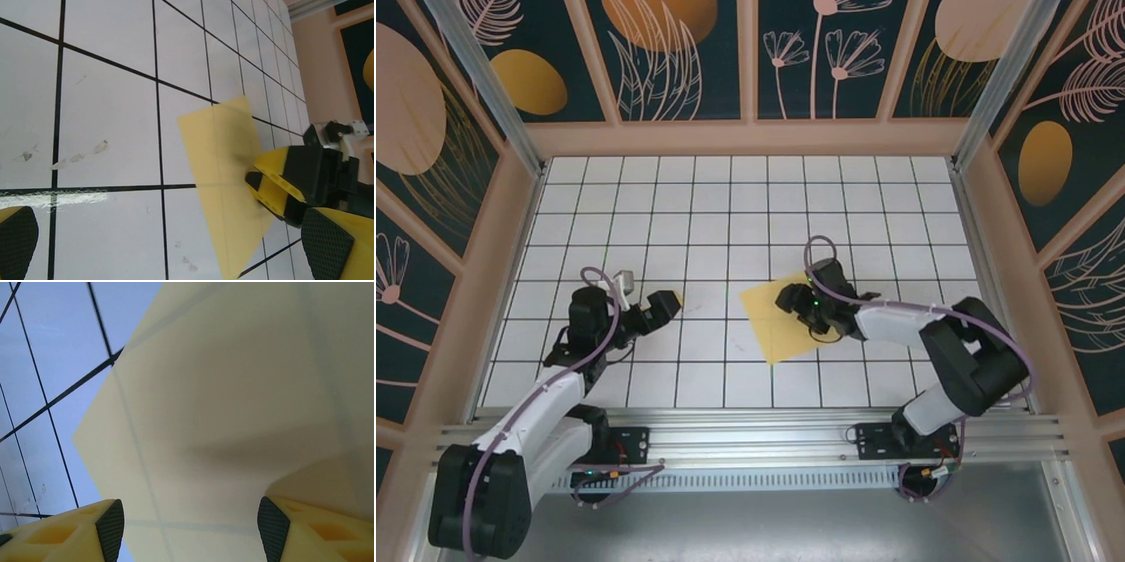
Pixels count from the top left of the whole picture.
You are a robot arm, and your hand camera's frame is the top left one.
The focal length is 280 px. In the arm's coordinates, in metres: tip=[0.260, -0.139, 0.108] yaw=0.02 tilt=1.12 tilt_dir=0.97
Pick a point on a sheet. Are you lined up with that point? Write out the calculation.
Sheet: at (223, 166)
Going straight down, the gripper lands at: (31, 221)
Offset right in the image ≈ 0.217 m
Offset up in the image ≈ 0.062 m
Image right, in the arm's axes = (cos(yaw), sin(yaw)) = (cos(0.02), sin(0.02)) = (1.000, 0.020)
Image up, in the arm's axes = (-sin(yaw), cos(yaw)) = (-0.020, 1.000)
Move = offset right × image right + offset up × image up = 0.217 × (1.000, 0.020) + 0.062 × (-0.020, 1.000) = (0.216, 0.066) m
New position = tip + move = (0.260, -0.139) + (0.216, 0.066) = (0.476, -0.073) m
Distance to move = √(0.216² + 0.066²) = 0.226 m
Lined up (within 0.02 m)? 0.226 ≥ 0.02, so no
